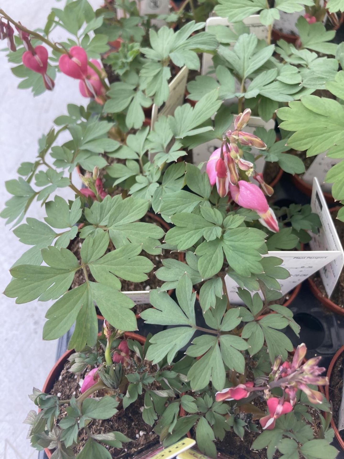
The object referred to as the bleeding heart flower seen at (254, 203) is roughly 42 millimeters long.
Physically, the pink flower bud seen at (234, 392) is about 23 millimeters in length.
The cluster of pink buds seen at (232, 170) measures 40 millimeters across.
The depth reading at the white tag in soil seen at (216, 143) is 394 millimeters.
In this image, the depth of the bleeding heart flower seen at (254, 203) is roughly 314 millimeters.
